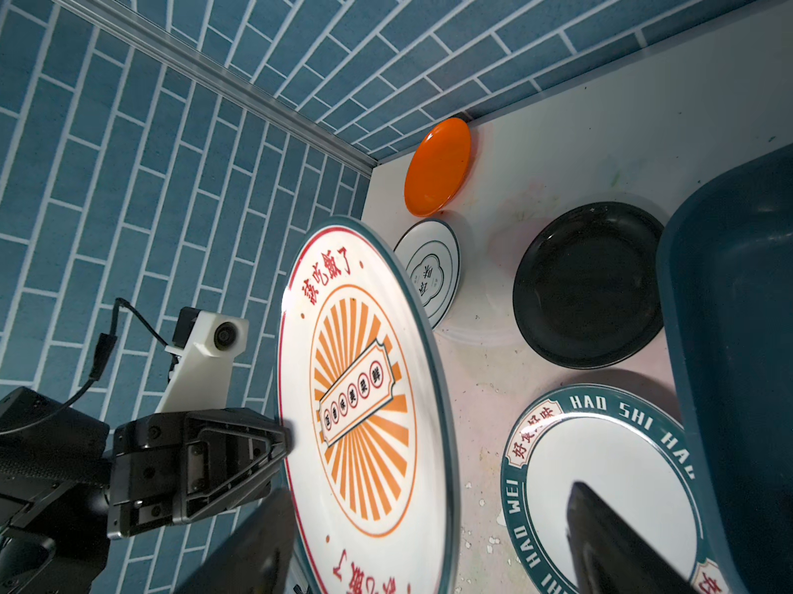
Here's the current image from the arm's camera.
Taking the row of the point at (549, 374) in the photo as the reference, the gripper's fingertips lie below it.
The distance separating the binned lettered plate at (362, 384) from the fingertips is 2.9 in.
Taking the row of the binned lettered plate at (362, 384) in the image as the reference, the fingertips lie below it.
